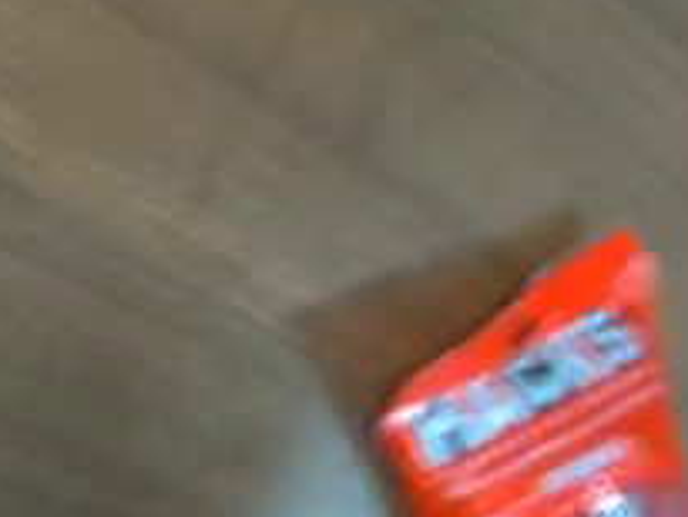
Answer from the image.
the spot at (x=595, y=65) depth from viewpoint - 37.7 centimetres
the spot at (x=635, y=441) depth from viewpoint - 36.4 centimetres
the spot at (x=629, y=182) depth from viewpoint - 39.1 centimetres
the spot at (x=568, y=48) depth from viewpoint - 36.9 centimetres
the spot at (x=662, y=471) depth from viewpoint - 37.4 centimetres
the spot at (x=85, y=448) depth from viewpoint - 27.7 centimetres
